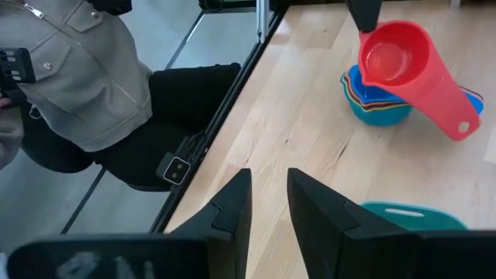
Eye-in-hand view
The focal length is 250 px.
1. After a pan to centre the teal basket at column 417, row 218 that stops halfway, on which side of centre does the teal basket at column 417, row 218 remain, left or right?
right
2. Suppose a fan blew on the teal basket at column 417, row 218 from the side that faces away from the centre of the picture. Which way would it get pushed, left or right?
left
